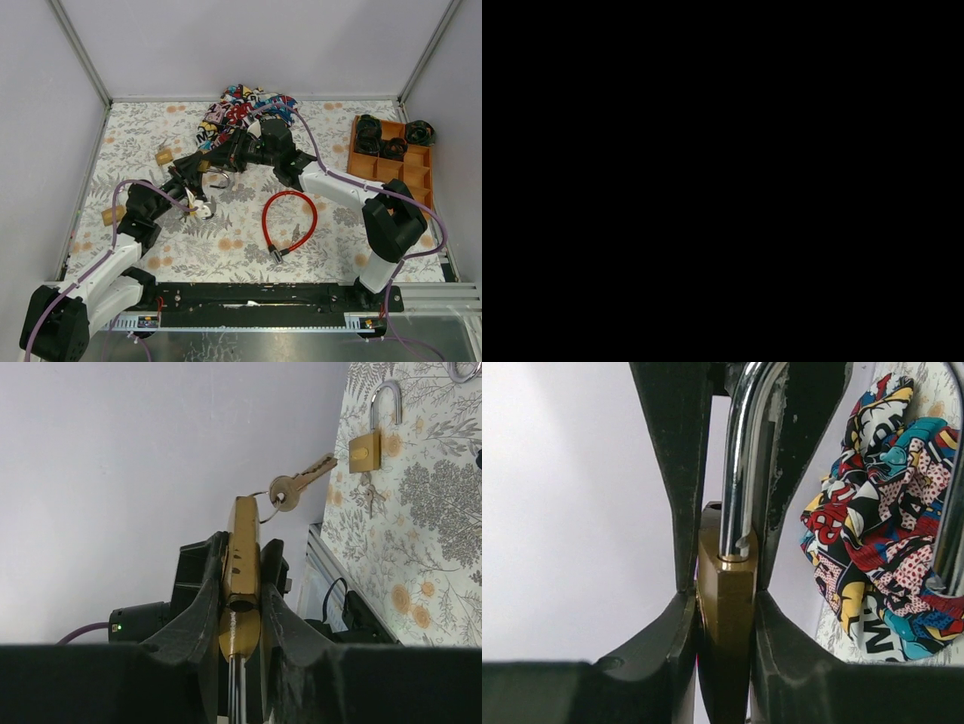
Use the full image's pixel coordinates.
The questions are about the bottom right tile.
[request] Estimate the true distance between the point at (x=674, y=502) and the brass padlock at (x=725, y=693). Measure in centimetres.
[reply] Around 5.7 cm
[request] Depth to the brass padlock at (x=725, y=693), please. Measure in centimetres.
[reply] Around 10.9 cm
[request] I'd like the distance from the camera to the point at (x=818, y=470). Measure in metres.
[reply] Around 0.647 m
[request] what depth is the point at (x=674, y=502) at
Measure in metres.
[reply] Around 0.112 m
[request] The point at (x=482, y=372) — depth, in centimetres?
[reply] Around 55.8 cm
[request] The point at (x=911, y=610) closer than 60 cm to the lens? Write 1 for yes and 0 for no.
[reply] 1
